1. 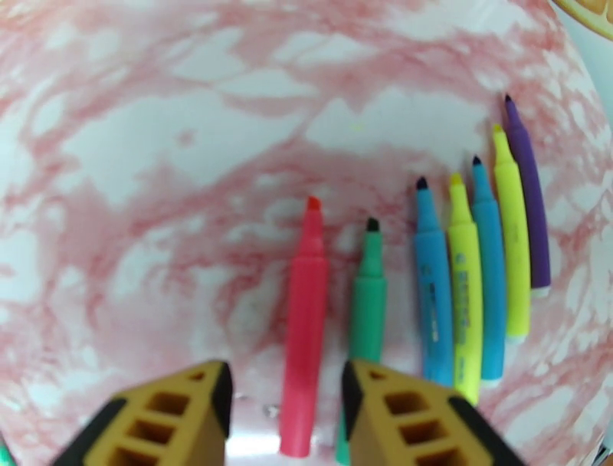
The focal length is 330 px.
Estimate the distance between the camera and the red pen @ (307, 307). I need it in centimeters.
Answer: Around 12.6 centimeters
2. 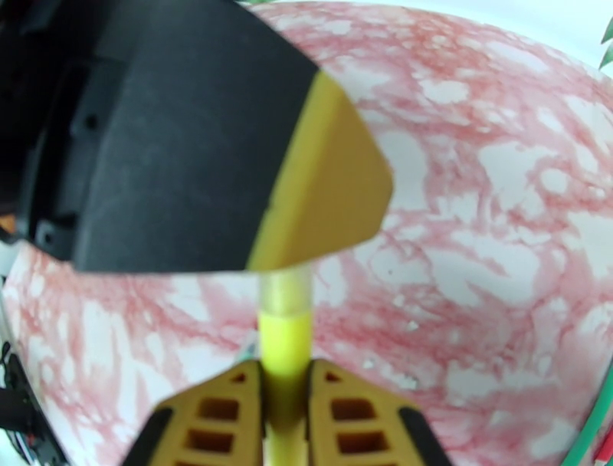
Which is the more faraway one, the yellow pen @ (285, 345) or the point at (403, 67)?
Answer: The point at (403, 67)
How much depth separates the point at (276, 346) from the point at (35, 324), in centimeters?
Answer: Around 22.1 centimeters
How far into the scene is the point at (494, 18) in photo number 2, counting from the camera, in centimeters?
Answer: Around 29.1 centimeters
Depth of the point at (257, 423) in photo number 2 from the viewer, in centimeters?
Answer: Around 5.9 centimeters
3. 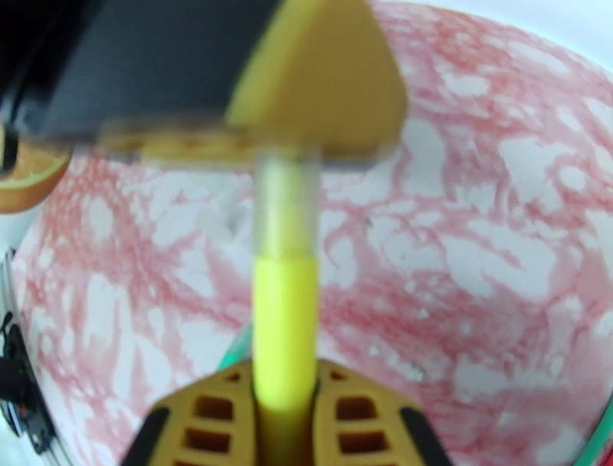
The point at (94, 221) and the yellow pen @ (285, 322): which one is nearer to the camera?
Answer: The yellow pen @ (285, 322)
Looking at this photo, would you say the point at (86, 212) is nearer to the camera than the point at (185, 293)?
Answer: No
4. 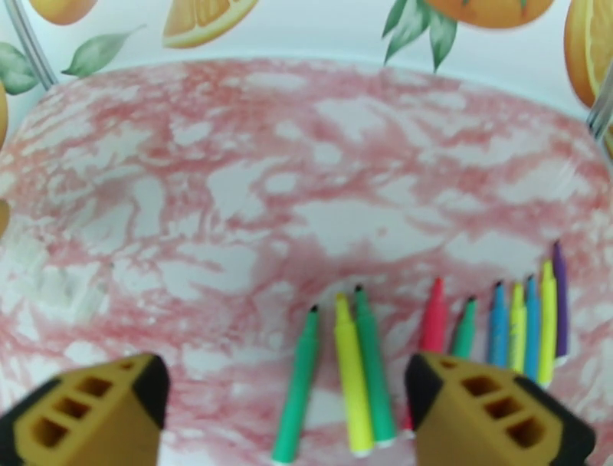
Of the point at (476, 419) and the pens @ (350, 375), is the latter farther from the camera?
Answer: Yes
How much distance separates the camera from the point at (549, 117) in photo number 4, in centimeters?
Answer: Around 32.9 centimeters
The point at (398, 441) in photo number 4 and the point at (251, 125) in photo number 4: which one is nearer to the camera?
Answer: The point at (398, 441) in photo number 4
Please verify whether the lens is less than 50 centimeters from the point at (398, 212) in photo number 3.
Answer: Yes
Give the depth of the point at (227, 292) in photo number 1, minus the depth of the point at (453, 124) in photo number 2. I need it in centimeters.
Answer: -10.3 centimeters
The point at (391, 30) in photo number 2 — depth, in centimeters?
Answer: Around 32.6 centimeters
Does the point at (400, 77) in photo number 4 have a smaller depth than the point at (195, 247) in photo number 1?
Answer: No
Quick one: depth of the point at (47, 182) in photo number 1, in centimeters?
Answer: Around 13.9 centimeters
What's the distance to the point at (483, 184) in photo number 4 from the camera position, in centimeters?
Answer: Around 27.7 centimeters
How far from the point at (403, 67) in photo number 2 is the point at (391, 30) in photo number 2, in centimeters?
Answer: Around 8.4 centimeters
